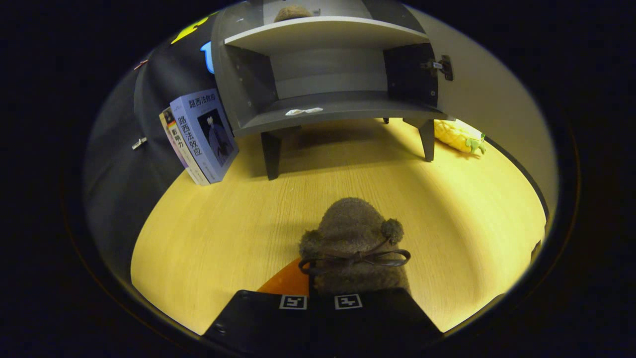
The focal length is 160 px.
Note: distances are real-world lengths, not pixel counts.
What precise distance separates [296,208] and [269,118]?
0.173 m

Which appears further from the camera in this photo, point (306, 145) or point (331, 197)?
point (306, 145)

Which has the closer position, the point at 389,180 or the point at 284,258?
the point at 284,258

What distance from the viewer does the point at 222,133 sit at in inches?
13.83

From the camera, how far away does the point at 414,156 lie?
0.315 m

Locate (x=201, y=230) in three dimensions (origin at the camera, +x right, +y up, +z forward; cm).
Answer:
(-22.7, -9.7, 23.5)

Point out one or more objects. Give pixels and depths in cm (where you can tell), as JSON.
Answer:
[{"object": "fuzzy brown shoe", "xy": [353, 233]}, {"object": "cabinet door", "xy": [477, 99]}, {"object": "grey shoe cabinet", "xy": [323, 107]}, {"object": "wooden table", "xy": [223, 223], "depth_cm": 24.4}, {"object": "yellow corn-shaped plush", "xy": [459, 136]}]

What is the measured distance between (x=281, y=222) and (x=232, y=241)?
0.091m

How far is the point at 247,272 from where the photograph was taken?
6.85 inches

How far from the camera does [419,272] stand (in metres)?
0.147

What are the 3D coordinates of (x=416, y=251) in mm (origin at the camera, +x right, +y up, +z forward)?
(122, -98, 170)

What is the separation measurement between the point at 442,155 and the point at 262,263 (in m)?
0.433

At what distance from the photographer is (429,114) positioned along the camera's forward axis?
200 mm

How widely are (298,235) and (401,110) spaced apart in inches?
10.35

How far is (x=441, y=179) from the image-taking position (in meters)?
0.252

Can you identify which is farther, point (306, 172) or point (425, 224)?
point (306, 172)

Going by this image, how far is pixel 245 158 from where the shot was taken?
402mm

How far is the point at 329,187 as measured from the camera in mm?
280
